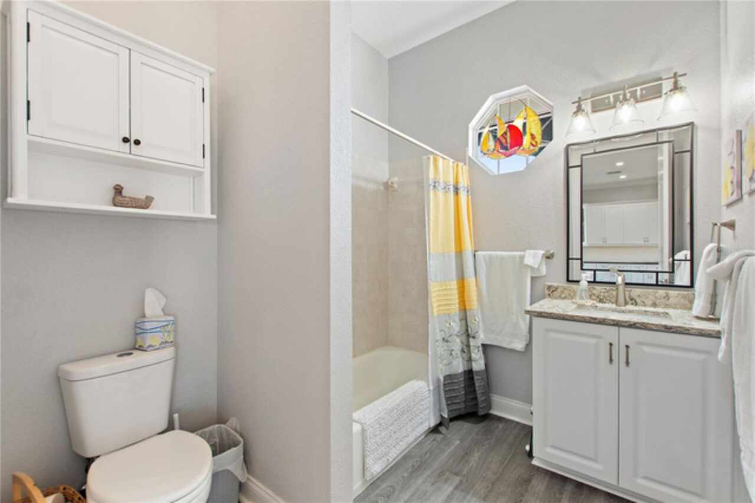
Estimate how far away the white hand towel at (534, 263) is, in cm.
212.9
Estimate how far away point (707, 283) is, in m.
1.458
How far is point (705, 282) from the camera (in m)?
1.458
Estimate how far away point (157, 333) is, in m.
1.408
